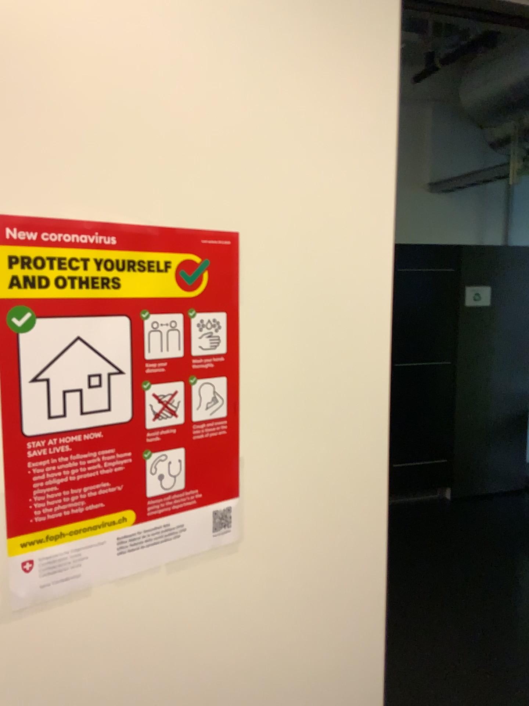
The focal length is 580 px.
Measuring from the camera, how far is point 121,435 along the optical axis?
0.69 metres

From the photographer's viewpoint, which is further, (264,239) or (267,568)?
(267,568)

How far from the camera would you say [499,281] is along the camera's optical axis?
14.1ft

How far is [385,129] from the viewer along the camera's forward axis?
89cm

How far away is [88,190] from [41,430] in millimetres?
265

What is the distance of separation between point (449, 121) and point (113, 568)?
4841 mm

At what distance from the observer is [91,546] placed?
0.68 m

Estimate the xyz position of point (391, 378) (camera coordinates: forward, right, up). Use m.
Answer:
(4.22, 0.93, -0.24)

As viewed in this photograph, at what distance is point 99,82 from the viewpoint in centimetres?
63

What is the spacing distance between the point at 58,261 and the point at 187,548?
0.40 meters

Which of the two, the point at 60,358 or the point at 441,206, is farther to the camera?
the point at 441,206

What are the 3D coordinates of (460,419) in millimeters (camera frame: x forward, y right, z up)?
(4375, 1478, -555)

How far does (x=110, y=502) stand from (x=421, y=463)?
3.87 meters

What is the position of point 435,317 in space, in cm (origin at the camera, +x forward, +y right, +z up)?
(418, 123, 20)

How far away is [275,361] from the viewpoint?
81 centimetres

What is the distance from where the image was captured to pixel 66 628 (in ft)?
2.19

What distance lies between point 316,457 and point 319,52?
580mm

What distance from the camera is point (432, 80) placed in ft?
12.6

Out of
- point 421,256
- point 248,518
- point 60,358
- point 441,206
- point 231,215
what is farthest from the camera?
point 441,206

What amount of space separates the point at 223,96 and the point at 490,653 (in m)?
2.62

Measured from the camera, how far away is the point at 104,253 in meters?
0.65

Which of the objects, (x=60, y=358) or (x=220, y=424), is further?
(x=220, y=424)

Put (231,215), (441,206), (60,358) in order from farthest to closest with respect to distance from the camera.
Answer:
1. (441,206)
2. (231,215)
3. (60,358)
